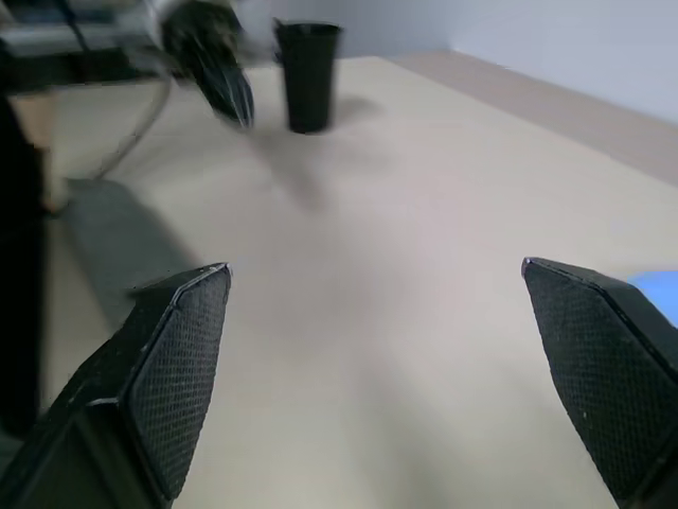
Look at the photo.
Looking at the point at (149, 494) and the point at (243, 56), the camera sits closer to the point at (149, 494).
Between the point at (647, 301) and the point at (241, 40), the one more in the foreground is the point at (647, 301).
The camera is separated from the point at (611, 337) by 6.8 centimeters.
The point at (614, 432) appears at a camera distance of 6.7 centimeters.
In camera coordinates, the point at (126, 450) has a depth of 5.7 centimeters.
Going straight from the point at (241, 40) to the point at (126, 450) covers 30.7 centimeters.
